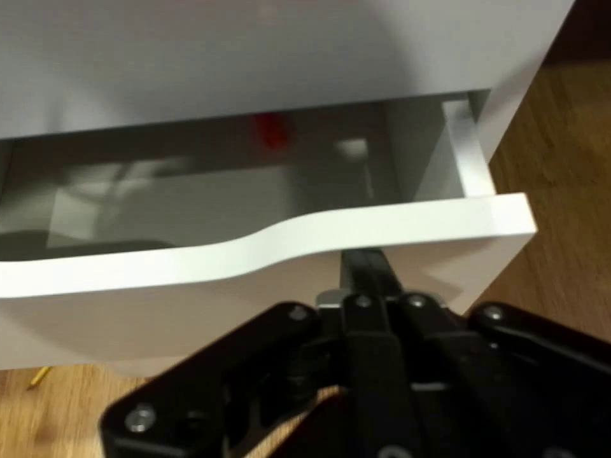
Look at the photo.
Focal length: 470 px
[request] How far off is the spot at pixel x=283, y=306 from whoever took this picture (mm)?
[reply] Depth: 121 mm.
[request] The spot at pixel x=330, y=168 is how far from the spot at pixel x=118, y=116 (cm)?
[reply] Just about 17.2 cm.
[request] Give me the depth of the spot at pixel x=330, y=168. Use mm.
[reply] 334 mm.
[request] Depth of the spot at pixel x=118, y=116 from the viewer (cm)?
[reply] It's 19.0 cm away.
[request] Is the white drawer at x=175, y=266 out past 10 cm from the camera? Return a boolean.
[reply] true
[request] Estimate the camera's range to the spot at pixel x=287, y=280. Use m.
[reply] It's 0.183 m away.
